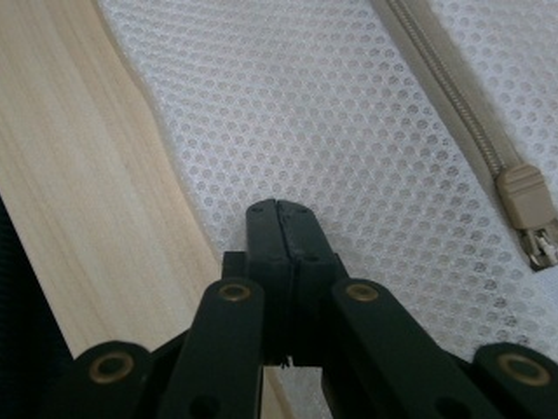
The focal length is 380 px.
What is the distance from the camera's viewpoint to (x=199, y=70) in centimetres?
11.9

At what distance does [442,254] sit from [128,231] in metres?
0.09

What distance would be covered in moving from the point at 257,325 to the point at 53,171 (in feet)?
0.33

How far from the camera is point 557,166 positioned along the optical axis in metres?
0.11

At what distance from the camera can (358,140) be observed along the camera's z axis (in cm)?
11.2

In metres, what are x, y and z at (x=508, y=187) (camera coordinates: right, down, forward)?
(0.062, -0.006, 0.109)

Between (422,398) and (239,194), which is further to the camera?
(239,194)

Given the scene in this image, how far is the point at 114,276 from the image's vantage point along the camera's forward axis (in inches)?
4.55

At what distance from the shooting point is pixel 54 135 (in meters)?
0.12

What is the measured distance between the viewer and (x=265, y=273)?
0.07 metres

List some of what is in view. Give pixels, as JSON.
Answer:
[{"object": "mesh", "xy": [328, 112]}]

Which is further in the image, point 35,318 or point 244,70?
point 35,318

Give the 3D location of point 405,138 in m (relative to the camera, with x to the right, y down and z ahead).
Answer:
(0.036, -0.020, 0.112)

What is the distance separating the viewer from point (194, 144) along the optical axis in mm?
118

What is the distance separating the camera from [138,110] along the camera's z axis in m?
0.12

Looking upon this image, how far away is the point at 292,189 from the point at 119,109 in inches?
2.48

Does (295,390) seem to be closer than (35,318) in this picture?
Yes

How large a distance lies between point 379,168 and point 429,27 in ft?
0.15
